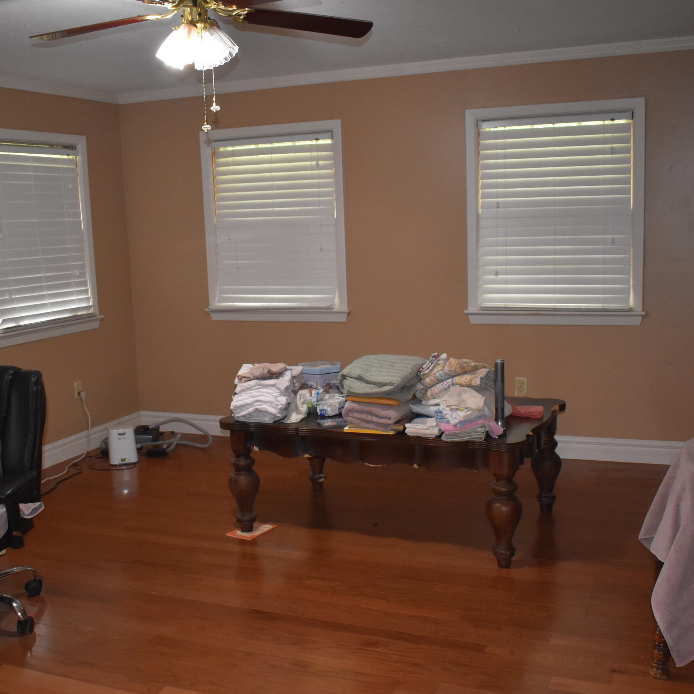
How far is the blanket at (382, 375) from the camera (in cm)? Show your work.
Edge pixels: (340, 372), (416, 381)
Physical size: about 35.0 cm
Apparent size = sqrt((416 - 340)^2 + (381 - 372)^2) = 77 px
Focal length: about 880 px
Distance from the camera = focal length * physical size / apparent size = 880 * 35.0 / 77 = 400.0 cm
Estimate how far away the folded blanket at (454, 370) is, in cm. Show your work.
Edge pixels: (420, 385), (482, 363)
Physical size: about 29.4 cm
Apparent size = sqrt((482 - 420)^2 + (385 - 363)^2) = 66 px
Distance from the camera = focal length * physical size / apparent size = 880 * 29.4 / 66 = 392.0 cm
